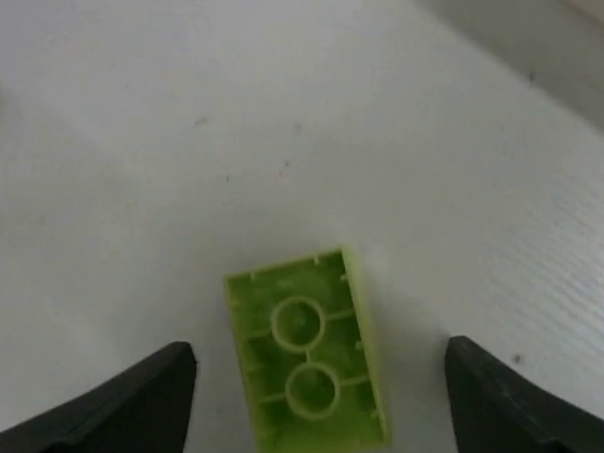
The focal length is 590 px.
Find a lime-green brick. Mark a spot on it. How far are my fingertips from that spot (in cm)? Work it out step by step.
Where the fingertips would meet: pixel (320, 352), depth: about 14.9 cm
Lime-green brick: pixel (305, 361), depth: about 14.1 cm
Forward = object depth - fingertip depth = 14.1 - 14.9 = -0.8 cm
Right of the fingertips: about -0.3 cm
Down from the fingertips: about 0.1 cm
Distance = sqrt(forward^2 + right^2 + down^2) = sqrt((-0.8)^2 + (-0.3)^2 + 0.1^2) = 0.9 cm
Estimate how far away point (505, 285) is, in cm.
15.1
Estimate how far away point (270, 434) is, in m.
0.14
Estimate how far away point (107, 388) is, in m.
0.11
